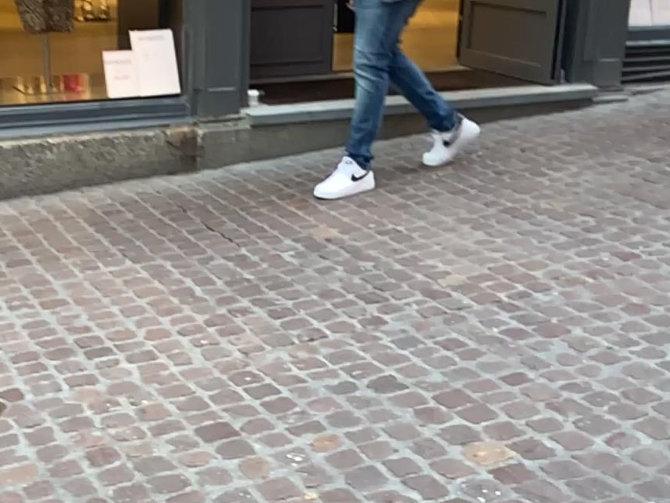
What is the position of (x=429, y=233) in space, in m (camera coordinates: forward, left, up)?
(4.82, -0.35, 0.07)

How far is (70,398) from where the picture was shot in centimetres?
343

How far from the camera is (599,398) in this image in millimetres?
3381

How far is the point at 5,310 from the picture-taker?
13.6 ft

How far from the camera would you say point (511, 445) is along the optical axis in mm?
3116

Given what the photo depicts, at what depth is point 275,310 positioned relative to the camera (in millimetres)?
4083

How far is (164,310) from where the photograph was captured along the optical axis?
162 inches

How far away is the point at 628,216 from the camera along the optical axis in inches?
195

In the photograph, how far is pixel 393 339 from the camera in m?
3.81

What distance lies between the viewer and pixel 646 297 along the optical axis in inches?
161
